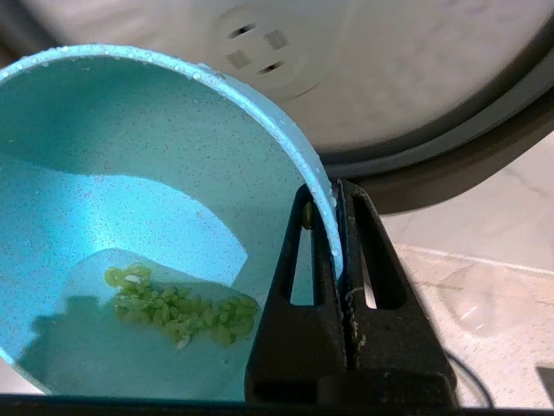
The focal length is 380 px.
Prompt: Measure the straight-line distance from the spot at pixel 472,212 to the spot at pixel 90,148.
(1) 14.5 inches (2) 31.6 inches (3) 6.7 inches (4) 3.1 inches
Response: 1

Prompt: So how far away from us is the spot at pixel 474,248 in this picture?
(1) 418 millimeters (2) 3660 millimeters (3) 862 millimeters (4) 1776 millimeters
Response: 1

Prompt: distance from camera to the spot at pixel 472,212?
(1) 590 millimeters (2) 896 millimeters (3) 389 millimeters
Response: 3

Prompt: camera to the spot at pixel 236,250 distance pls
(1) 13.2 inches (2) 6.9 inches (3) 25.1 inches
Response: 2

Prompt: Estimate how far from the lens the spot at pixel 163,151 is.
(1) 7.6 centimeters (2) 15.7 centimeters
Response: 2

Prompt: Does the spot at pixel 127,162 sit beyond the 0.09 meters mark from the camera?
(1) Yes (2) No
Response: 1

